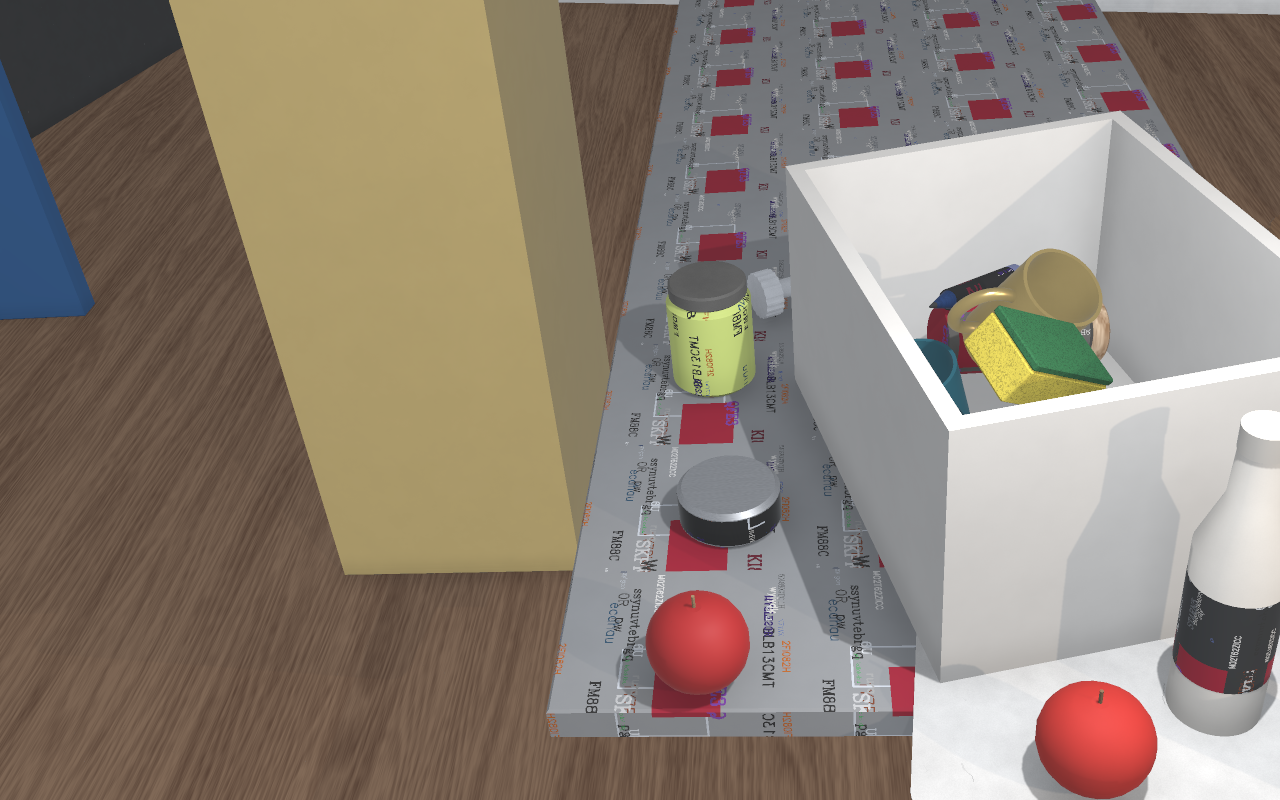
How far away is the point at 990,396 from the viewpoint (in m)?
1.204

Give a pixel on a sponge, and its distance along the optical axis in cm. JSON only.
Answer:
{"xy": [1034, 357], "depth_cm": 87.8}

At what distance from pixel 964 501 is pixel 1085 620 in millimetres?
157

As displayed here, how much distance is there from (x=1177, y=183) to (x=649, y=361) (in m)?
0.509

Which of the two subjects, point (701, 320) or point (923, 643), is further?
point (701, 320)

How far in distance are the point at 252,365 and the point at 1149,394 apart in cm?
246.2

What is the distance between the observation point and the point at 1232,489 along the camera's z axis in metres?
0.791

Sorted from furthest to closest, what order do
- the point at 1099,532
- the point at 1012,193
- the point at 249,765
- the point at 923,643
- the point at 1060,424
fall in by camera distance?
the point at 249,765 → the point at 1012,193 → the point at 923,643 → the point at 1099,532 → the point at 1060,424

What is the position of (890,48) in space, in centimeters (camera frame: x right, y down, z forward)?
(36.4, -51.1, 193.7)

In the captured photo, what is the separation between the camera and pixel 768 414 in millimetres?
1223

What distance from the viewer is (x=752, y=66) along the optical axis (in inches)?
76.17

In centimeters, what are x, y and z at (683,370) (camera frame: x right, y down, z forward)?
(4.1, -2.8, 124.5)

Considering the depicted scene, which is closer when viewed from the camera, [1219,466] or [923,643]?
[1219,466]

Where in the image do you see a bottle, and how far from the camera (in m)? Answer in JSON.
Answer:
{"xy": [1232, 593], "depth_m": 0.807}

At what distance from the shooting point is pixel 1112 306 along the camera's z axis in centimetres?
121.5

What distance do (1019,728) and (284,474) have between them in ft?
6.488

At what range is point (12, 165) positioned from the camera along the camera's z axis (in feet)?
9.927

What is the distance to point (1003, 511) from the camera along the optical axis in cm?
85.6

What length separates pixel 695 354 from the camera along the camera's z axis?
1.225 meters
